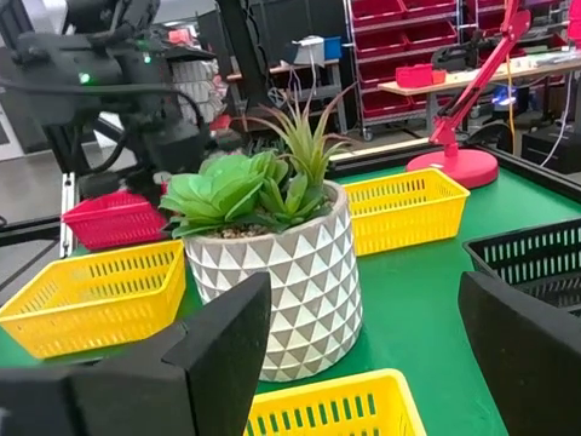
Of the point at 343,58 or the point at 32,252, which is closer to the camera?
the point at 32,252

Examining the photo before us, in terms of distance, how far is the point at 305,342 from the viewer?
0.290 m

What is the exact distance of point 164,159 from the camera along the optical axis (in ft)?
1.332

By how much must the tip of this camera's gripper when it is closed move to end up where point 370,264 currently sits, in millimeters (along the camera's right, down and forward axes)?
(73, 35, 339)

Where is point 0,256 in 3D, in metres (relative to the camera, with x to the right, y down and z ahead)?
(-2.389, 0.317, 3.432)

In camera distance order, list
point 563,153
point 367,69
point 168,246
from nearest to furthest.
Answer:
point 168,246, point 563,153, point 367,69

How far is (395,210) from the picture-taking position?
433 mm

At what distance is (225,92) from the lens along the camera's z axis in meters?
3.196

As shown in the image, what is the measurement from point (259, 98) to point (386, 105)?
14.163 feet

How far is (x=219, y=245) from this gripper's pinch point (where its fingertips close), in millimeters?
174

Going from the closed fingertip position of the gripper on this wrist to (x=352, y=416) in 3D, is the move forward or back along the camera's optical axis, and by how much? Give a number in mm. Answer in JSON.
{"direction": "forward", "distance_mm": 123}

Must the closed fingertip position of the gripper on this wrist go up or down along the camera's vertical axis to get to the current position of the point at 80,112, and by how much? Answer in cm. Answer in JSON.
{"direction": "up", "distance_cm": 11.4}

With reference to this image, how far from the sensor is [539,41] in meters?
3.221

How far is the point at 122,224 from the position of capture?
2.076 ft

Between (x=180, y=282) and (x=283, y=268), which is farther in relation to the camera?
(x=180, y=282)

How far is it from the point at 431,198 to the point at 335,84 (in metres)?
4.345

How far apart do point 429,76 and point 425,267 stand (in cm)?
262.6

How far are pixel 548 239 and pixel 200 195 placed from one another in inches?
12.24

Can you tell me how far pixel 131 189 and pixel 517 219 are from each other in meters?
0.465

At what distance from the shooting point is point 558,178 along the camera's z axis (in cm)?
51.9

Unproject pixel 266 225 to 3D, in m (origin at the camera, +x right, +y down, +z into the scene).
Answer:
(-0.016, 0.006, 0.275)

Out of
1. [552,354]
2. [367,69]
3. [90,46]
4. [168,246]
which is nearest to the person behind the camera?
[552,354]

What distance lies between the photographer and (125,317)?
0.379 metres

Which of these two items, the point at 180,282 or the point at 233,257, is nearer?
the point at 233,257

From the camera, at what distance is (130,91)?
0.391 metres

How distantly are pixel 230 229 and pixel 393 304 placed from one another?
0.185m

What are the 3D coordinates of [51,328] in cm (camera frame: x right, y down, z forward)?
(-22.2, 10.4, 38.2)
